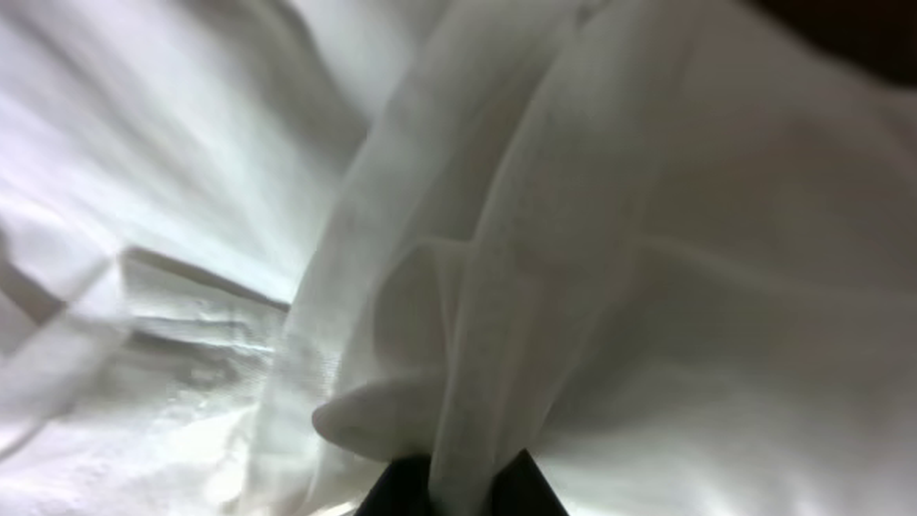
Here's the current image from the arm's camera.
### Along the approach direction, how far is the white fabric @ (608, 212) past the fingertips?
Roughly 0.5 in.

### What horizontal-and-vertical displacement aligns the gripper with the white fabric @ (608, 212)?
1.0 in right, 1.8 in up.

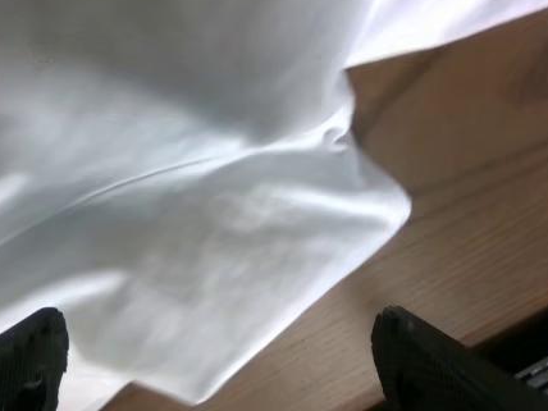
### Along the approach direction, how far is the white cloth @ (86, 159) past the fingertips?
Roughly 2.5 in.

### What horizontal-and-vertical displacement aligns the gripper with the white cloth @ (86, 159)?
1.8 in left, 0.6 in up.

